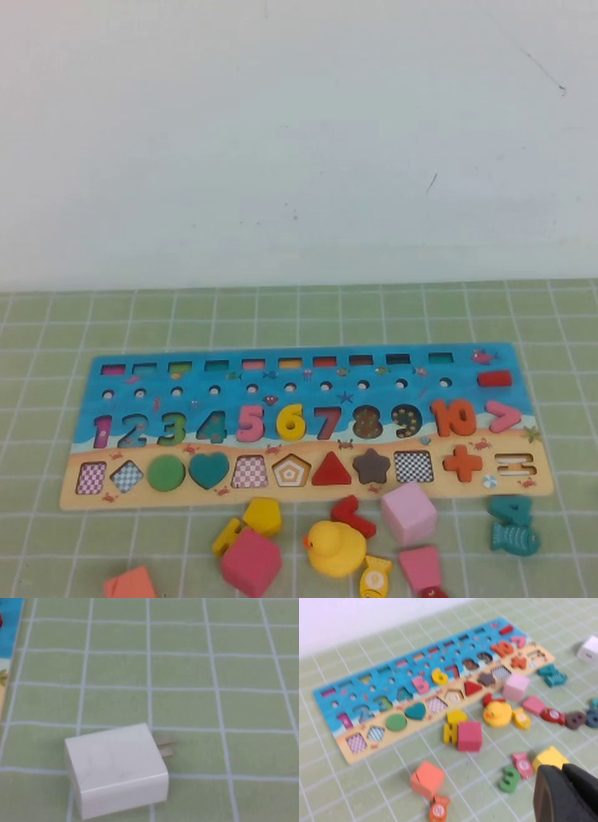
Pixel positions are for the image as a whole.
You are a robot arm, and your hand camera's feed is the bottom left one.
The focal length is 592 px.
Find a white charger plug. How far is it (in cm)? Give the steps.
Pixel: (117, 771)
Edges: (72, 779), (162, 758)
Size in pixels = √((162 − 72)² + (779 − 758)²) = 92 px
Real size ≈ 5.4 cm
Distance = focal length × real size ÷ size in pixels = 592 × 5.4 ÷ 92 = 34.7 cm
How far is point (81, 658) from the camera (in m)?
0.459
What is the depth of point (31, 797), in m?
0.363
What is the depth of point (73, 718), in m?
0.412
